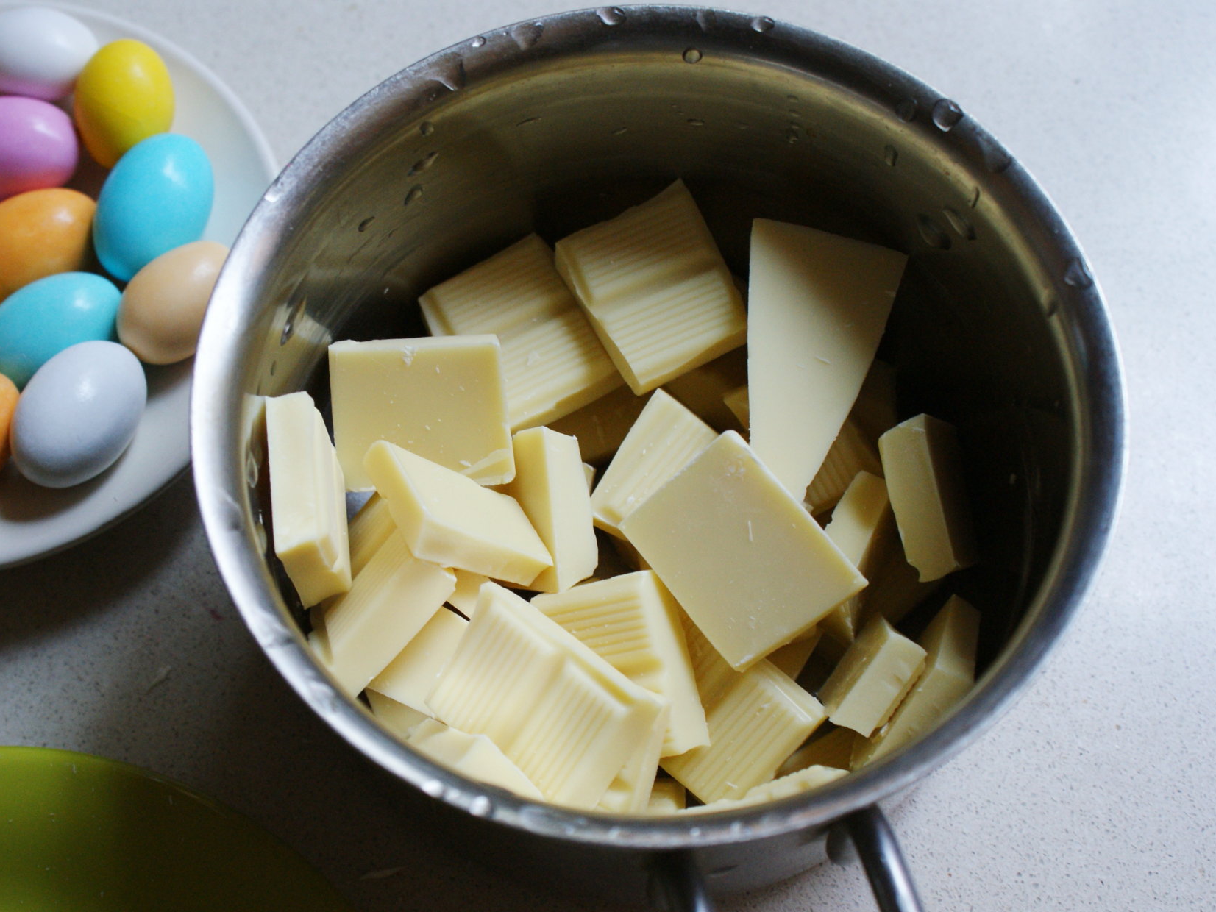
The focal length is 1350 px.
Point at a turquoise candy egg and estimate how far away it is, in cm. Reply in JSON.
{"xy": [152, 202], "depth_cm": 25.6}
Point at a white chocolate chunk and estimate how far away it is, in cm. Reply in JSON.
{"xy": [809, 338], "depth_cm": 23.2}
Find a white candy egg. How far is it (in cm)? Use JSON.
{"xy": [79, 413], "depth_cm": 24.0}
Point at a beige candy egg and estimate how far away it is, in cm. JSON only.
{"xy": [169, 301], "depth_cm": 24.8}
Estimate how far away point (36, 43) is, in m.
0.268
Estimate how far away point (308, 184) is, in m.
0.205
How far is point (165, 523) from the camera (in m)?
0.262
